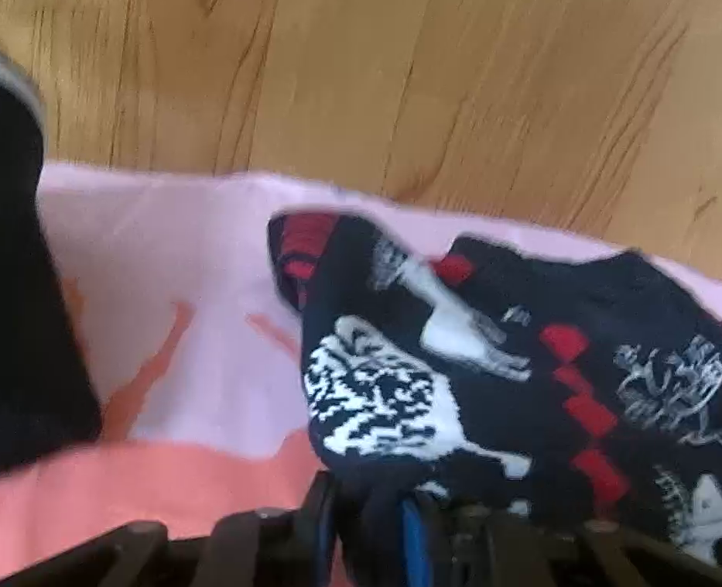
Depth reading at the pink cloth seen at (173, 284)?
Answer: 21.7 cm.
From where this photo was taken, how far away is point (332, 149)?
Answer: 33.9 cm.
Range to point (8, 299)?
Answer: 13.6 cm.
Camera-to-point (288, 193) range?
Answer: 31.7 cm.
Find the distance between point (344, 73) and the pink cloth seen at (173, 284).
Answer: 17.2 cm.
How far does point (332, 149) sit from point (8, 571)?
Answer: 28.6 cm.
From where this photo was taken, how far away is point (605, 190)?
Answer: 37.6 cm.
